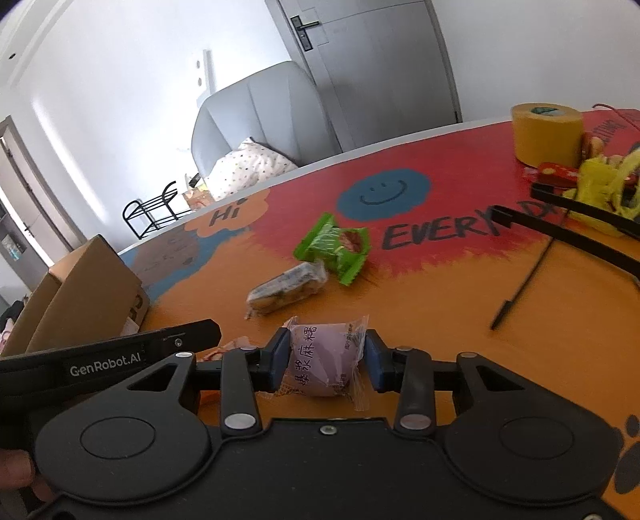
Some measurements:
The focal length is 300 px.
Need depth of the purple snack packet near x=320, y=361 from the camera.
Somewhere near 12.5 cm.
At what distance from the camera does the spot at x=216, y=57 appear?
137.3 cm, roughly.
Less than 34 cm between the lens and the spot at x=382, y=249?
yes
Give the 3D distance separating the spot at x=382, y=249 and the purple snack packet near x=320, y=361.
Best guess: 12.1 cm.
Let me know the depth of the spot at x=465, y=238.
Estimated at 20.1 cm.
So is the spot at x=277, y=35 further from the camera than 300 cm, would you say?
no
